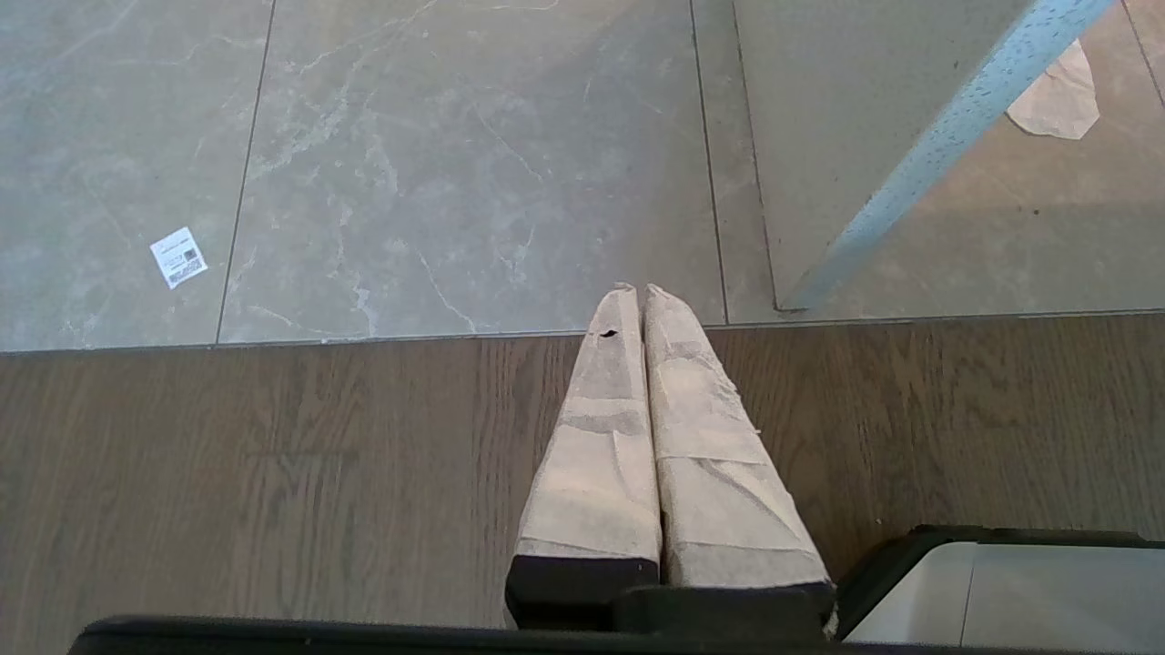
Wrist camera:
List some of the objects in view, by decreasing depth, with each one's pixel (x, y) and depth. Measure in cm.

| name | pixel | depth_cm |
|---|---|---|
| beige paper scrap | [1061, 103] | 79.5 |
| white paper label | [177, 256] | 75.5 |

